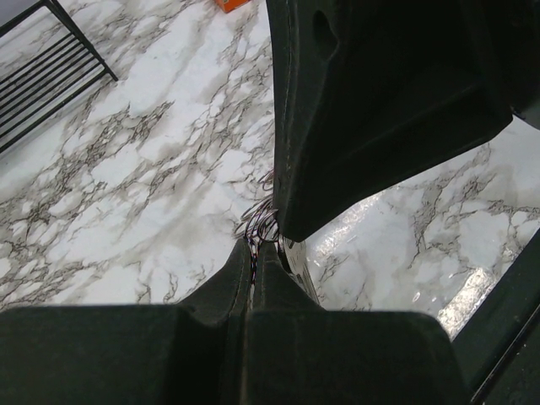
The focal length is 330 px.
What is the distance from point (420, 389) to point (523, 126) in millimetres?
388

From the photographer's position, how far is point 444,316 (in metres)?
0.271

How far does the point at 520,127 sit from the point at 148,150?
1.273 feet

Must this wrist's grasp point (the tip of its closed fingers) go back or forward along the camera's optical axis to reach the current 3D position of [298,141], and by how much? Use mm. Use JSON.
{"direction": "back", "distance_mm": 56}

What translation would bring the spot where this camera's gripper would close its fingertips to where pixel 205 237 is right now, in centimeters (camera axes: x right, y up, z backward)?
(-5.9, -1.2, -17.5)

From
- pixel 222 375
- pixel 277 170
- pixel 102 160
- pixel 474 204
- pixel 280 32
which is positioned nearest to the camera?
pixel 222 375

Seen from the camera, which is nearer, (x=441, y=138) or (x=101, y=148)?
(x=441, y=138)

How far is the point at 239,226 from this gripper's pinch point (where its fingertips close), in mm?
176

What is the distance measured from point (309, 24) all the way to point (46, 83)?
48.8 centimetres

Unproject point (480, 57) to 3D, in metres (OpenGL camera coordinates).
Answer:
(0.047, 0.033, -0.073)

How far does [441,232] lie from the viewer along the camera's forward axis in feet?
0.972

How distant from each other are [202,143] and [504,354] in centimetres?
33.9

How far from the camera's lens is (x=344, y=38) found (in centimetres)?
6.2

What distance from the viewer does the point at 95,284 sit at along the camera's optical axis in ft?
1.054

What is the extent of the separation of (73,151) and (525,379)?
1.602 ft

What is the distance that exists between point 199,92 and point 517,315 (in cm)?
38.6

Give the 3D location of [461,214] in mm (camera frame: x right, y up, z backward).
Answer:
(173, -7, -300)

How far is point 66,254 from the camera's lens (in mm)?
337

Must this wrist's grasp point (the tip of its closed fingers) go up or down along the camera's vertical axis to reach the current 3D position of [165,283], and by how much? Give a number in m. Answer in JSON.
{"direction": "down", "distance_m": 0.054}

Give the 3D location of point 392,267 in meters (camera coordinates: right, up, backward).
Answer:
(0.106, -0.054, -0.291)

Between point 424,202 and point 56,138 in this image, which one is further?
point 56,138

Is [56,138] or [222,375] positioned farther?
[56,138]

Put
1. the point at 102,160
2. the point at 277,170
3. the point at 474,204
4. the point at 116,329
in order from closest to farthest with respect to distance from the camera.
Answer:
the point at 116,329 → the point at 277,170 → the point at 474,204 → the point at 102,160

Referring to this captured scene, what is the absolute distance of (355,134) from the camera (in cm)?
9.5

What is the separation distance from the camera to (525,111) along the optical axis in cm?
8.8

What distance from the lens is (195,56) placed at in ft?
1.364

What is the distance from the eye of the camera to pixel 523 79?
77 mm
